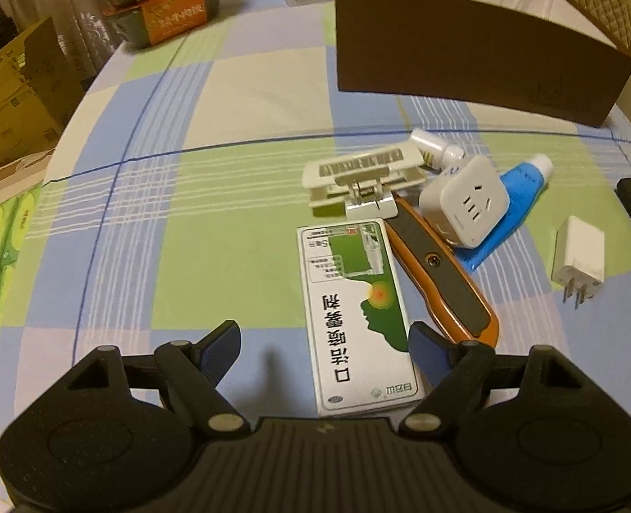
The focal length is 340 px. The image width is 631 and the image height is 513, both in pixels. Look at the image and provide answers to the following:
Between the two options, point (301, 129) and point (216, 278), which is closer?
point (216, 278)

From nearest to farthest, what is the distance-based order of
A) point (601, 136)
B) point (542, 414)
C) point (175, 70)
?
point (542, 414) → point (601, 136) → point (175, 70)

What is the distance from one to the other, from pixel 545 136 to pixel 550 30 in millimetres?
120

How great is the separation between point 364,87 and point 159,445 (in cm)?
34.3

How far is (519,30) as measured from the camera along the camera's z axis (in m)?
0.212

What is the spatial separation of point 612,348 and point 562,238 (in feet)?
0.328

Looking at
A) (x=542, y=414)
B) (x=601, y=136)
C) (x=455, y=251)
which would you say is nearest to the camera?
(x=542, y=414)

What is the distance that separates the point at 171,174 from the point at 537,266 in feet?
1.032

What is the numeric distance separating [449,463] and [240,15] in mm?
615

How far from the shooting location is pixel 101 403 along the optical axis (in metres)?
0.060

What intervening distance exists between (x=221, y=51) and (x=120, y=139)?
0.188 meters

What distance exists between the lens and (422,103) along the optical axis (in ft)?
1.000

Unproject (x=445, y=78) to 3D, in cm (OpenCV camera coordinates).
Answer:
(12.8, -17.9, 28.5)

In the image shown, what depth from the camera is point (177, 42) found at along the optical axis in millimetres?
420

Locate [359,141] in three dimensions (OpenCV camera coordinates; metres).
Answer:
(0.038, -0.100, 0.281)

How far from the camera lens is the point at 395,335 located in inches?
7.70

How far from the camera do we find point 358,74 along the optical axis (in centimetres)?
30.0

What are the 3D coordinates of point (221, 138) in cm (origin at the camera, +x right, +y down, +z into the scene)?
(-8.9, -11.0, 29.5)

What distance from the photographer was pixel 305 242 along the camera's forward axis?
0.749ft

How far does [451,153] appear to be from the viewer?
9.75 inches

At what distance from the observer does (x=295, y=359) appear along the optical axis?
0.643 ft

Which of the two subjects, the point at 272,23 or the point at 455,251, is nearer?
the point at 455,251

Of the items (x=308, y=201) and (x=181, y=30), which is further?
(x=181, y=30)
